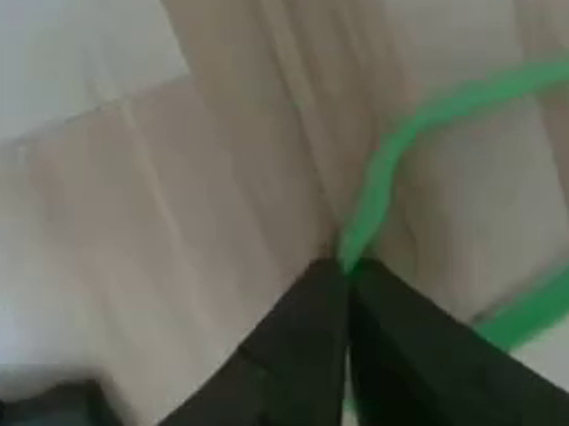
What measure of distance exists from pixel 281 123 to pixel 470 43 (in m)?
0.025

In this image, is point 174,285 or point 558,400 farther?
point 174,285

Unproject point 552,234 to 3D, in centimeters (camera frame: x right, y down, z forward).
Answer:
(3.4, 0.3, 9.3)

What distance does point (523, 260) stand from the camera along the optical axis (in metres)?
0.095

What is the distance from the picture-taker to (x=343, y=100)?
8.8cm

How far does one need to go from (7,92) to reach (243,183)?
0.107 ft

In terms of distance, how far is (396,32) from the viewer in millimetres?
84

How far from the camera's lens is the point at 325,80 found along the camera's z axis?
0.087 meters

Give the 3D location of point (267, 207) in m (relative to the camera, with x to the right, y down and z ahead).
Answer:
(-0.002, -0.001, 0.095)

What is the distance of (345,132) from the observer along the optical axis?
3.53 inches

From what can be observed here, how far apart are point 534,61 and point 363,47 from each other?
2.0cm

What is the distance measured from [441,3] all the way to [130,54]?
3.8 centimetres

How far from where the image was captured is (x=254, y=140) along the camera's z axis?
9.1cm

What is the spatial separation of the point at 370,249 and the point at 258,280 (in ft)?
0.052

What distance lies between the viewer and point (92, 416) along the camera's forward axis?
0.109 m

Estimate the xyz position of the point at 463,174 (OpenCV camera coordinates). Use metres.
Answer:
(0.022, -0.005, 0.091)

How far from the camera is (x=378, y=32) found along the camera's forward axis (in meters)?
0.084

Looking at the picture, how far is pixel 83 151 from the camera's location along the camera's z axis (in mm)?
94

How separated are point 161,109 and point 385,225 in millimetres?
33

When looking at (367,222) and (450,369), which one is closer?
(450,369)

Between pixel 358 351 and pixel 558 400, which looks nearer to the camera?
pixel 558 400
